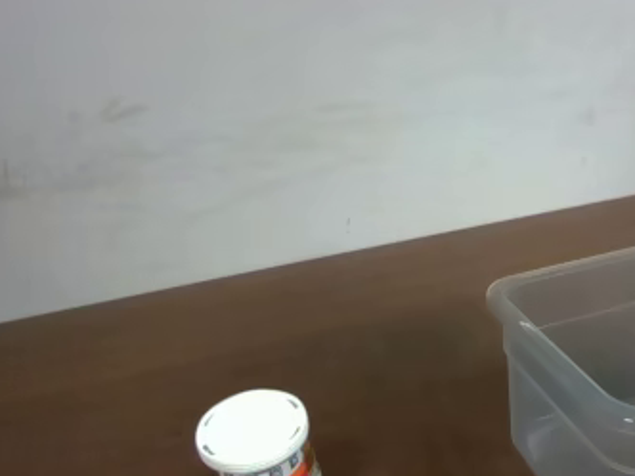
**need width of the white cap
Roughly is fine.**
3 centimetres

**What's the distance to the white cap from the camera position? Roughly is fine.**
18 centimetres

